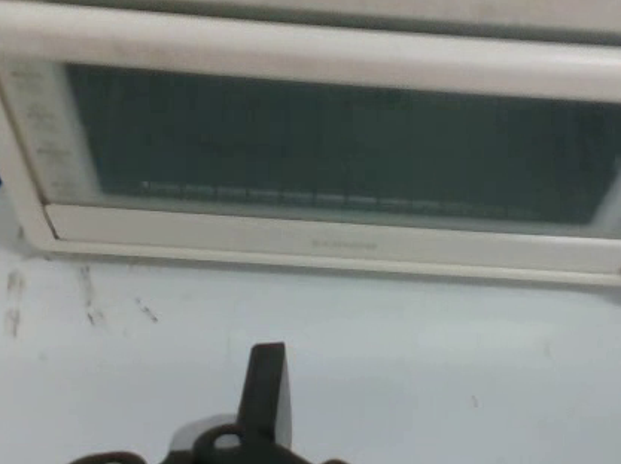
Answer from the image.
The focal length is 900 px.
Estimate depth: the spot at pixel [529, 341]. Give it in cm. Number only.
65.3
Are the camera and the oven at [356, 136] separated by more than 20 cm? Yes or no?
yes
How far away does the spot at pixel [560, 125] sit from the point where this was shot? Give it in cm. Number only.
50.5
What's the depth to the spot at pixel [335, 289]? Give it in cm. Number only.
67.2
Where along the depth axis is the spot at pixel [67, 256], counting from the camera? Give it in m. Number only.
0.682
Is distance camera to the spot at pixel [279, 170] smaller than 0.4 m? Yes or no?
no
